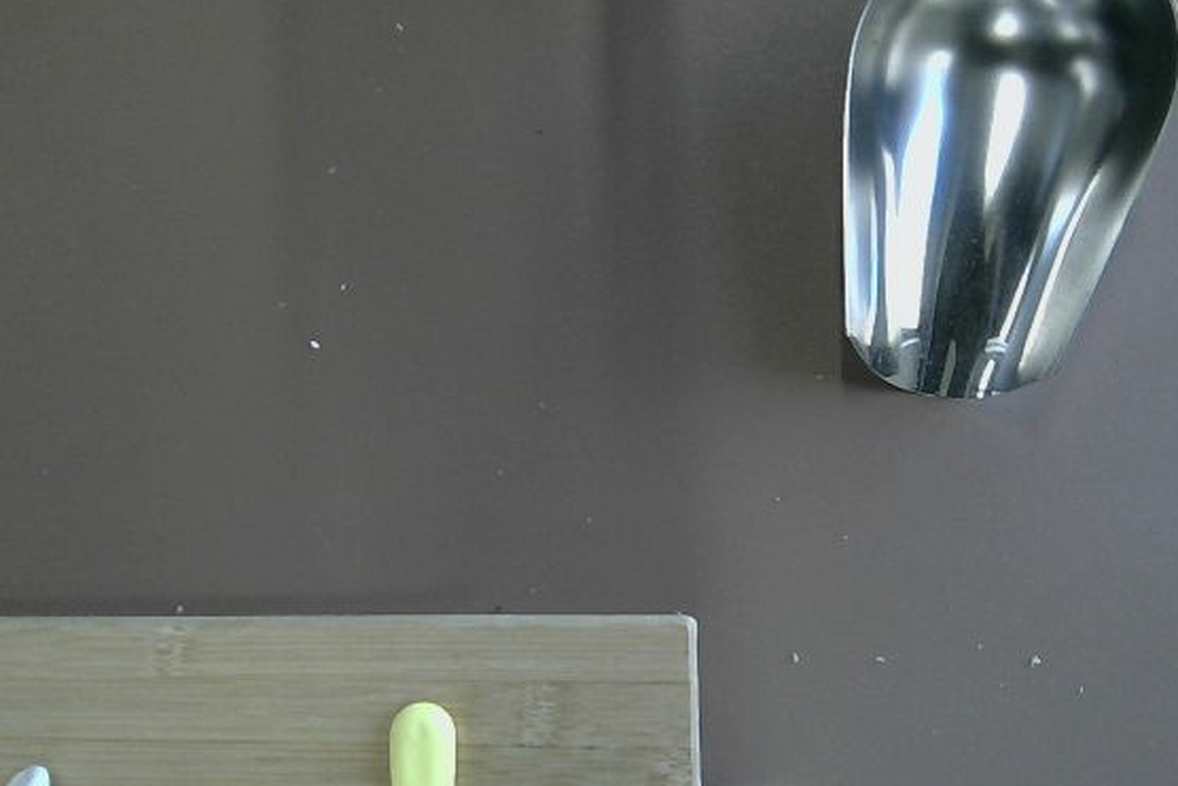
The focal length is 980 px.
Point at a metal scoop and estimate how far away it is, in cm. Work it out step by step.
Pixel: (1001, 155)
Edges: (844, 177), (1140, 177)
Apparent span = 1140 - 844 = 296 px
Real span ≈ 9.1 cm
Depth = focal length * real span / apparent span = 980 * 9.1 / 296 = 30.1 cm
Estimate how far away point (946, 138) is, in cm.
31.3
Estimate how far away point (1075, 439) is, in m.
0.333
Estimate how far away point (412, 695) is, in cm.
33.9
